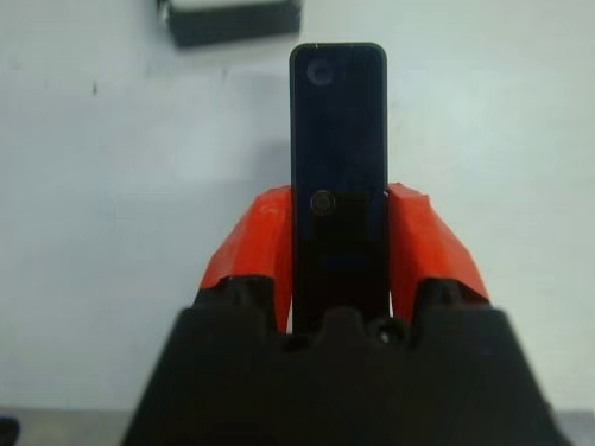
Need depth of the surface at (480,137) from the camera.
[A] 13.5cm
[B] 27.2cm
-> A
Need depth of the surface at (44,338) from the camera.
[A] 18.3cm
[B] 12.9cm
-> B
Need depth of the surface at (185,214) from the camera.
[A] 75.8cm
[B] 13.3cm
[C] 42.4cm
[D] 23.7cm
-> B
Need depth of the surface at (146,362) from the camera.
[A] 21.4cm
[B] 35.7cm
[C] 7.6cm
[D] 12.8cm
-> D
Need depth of the surface at (559,90) from the camera.
[A] 25.5cm
[B] 13.6cm
-> B
